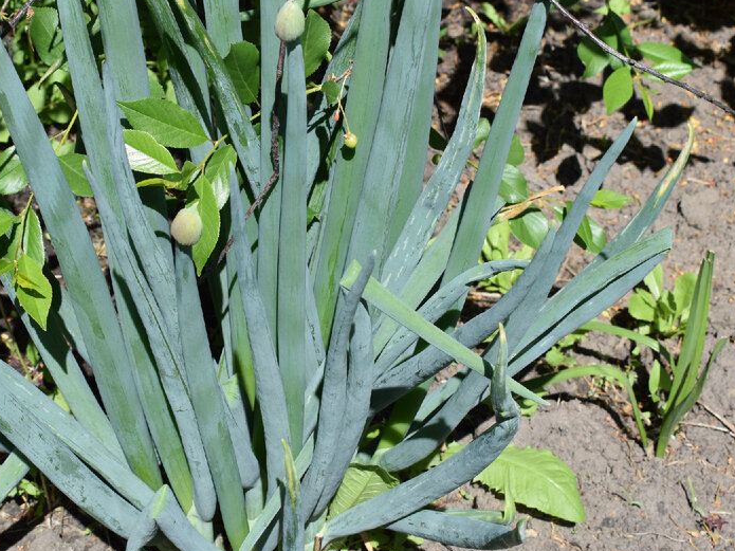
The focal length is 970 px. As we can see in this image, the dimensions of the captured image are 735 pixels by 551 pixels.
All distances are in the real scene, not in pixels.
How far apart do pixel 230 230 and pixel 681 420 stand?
3.68 ft

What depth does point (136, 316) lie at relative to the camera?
1316 millimetres

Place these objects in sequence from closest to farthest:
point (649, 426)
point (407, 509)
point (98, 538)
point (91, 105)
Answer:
point (91, 105) < point (407, 509) < point (98, 538) < point (649, 426)

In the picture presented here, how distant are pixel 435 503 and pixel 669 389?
1.85 ft

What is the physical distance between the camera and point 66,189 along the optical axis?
114 cm

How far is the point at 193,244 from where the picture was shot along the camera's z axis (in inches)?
43.1

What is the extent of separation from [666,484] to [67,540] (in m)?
1.16

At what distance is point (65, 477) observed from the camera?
1.28 metres

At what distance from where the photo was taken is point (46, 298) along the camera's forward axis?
1.23 metres

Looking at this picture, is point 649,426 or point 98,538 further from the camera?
point 649,426

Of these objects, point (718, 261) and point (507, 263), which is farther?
point (718, 261)

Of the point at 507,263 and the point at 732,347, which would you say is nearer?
the point at 507,263

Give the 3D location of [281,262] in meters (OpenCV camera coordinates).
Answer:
(-0.12, -0.02, 1.33)

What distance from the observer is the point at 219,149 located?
4.08 feet

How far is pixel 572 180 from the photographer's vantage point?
8.00 feet

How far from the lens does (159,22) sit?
124cm

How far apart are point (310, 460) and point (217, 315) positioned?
0.31 m

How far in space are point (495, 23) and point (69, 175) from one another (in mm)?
1665

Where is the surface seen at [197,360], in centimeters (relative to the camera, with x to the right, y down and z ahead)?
(-22, 11, 122)

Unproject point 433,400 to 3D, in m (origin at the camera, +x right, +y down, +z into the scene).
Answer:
(0.10, 0.20, 1.57)

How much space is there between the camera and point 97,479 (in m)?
1.34

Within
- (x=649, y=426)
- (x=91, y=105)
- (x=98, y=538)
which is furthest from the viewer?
(x=649, y=426)

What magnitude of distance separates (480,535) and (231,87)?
2.18 ft
